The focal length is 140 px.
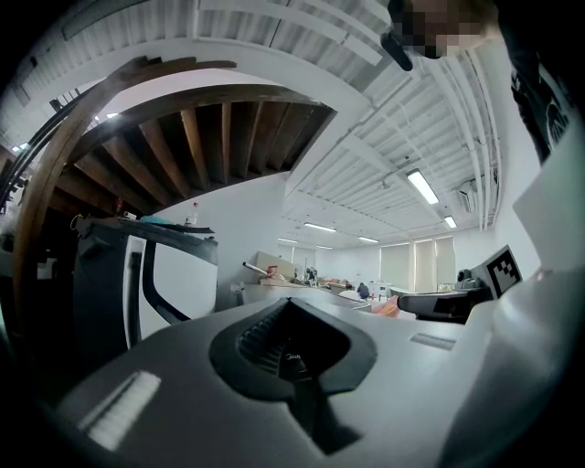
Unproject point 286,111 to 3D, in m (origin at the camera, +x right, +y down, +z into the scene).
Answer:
(-0.031, -1.124, 1.037)

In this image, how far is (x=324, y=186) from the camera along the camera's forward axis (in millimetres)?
2990

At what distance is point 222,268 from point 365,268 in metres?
6.04

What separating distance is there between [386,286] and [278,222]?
18.456ft

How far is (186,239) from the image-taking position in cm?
49.7

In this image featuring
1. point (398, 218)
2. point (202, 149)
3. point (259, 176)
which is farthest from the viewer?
point (398, 218)

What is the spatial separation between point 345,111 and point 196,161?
1.55 metres

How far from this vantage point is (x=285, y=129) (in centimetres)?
139.0

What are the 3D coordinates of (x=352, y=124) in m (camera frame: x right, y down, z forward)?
(0.678, -1.179, 1.197)

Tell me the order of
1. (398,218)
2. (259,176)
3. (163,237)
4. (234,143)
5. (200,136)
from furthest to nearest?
(398,218), (259,176), (234,143), (200,136), (163,237)

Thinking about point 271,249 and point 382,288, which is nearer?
point 271,249

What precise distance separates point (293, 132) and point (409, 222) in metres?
5.17

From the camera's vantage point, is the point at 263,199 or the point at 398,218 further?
the point at 398,218

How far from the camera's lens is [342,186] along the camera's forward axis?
2.90 m

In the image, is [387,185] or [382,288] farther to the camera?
[382,288]

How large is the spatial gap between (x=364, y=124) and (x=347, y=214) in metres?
3.33

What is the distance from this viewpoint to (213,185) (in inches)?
69.28

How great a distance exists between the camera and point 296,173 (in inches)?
87.73

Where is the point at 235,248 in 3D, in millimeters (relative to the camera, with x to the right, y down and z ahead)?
(-760, 211, 1844)

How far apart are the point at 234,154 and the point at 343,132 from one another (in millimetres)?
1303

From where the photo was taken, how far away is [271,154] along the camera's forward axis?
1856mm

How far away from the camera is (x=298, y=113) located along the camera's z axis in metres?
1.17

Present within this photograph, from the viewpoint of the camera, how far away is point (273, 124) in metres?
1.19
